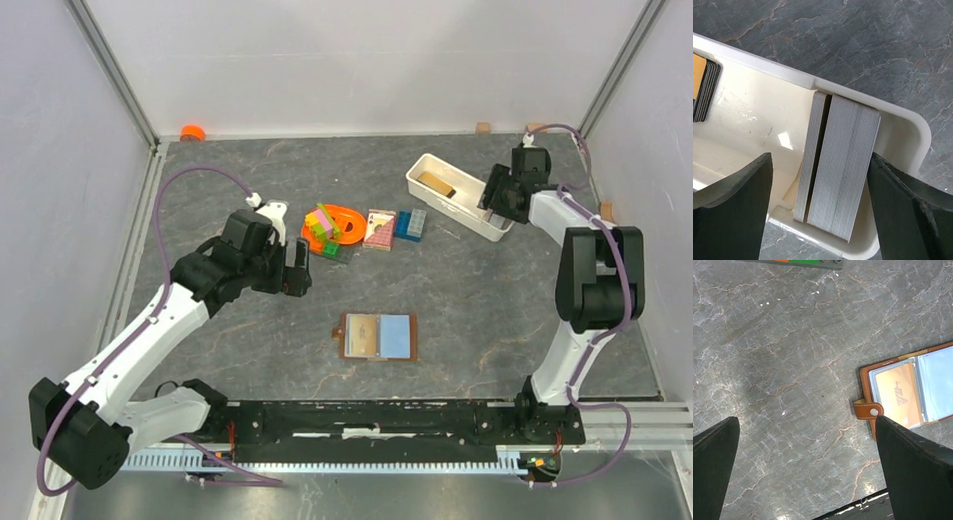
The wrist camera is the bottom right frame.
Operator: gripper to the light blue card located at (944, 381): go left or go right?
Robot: right
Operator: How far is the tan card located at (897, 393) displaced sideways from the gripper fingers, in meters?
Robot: right 0.118
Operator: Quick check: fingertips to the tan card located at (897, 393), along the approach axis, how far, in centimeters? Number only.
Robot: 11.3
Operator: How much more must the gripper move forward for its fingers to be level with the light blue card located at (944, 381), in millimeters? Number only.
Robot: 133
